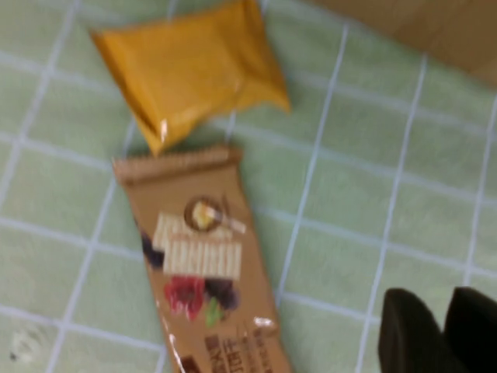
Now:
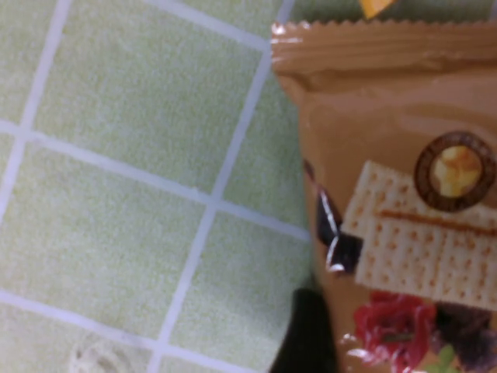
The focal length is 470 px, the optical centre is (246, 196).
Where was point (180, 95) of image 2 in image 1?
[72, 193]
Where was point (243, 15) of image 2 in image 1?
[102, 155]
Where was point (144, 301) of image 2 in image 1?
[55, 300]
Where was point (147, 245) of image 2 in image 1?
[56, 269]
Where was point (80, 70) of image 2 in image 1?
[21, 185]
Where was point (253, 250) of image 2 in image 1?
[114, 268]
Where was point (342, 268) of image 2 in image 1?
[150, 265]
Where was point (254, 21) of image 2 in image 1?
[108, 157]
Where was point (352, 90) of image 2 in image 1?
[149, 184]
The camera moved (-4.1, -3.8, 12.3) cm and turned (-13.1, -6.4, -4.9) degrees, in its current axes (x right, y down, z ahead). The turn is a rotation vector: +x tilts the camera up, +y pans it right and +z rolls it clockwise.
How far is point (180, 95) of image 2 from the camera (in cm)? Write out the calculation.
Match in image 1: (72, 193)
Lens distortion: small
Corrected for the turn = (72, 193) rotated by (13.1, 6.4, 4.9) degrees = (131, 73)
Shift in x = 131 - 180 = -49 px
Pixels from centre = 131 - 246 = -115 px
Depth = (focal length * move right - pixels from centre * move ahead) / shift = (470 * (-4.1) - (-115) * 12.3) / (-49) = (-1927 - (-1414.5)) / (-49) = -512.5 / (-49) = 10.5 cm
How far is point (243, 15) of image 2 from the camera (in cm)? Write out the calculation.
Match in image 1: (102, 155)
Lens distortion: small
Corrected for the turn = (102, 155) rotated by (13.1, 6.4, 4.9) degrees = (161, 35)
Shift in x = 161 - 243 = -82 px
Pixels from centre = 161 - 246 = -85 px
Depth = (focal length * move right - pixels from centre * move ahead) / shift = (470 * (-4.1) - (-85) * 12.3) / (-82) = (-1927 - (-1045.5)) / (-82) = -881.5 / (-82) = 10.8 cm
